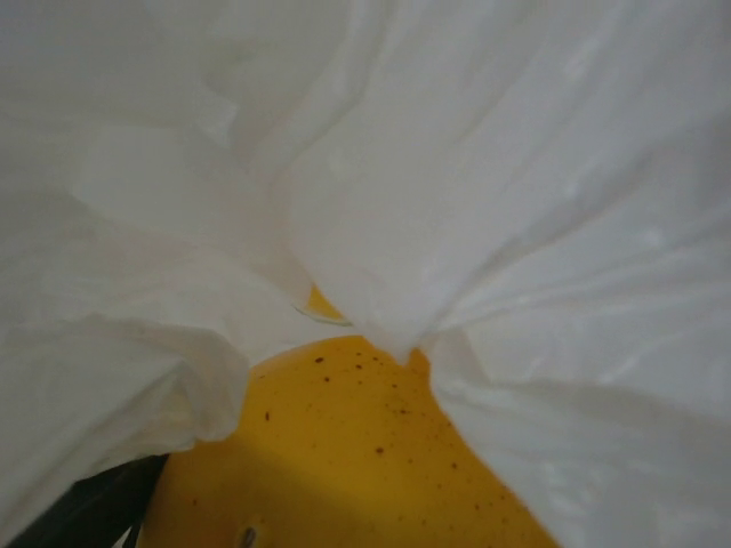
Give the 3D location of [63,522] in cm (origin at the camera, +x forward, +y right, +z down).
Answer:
(5.7, -3.9, 3.2)

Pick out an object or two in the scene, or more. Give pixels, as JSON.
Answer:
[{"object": "orange", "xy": [343, 457]}]

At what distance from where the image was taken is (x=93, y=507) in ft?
0.200

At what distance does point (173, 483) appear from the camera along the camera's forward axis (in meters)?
0.074

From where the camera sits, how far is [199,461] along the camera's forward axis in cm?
7.4

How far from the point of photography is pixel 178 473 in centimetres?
7.5

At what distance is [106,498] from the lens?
6.4cm

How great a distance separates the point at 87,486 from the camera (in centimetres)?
6.4

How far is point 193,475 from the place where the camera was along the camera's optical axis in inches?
2.87

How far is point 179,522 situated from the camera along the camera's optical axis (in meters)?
0.068
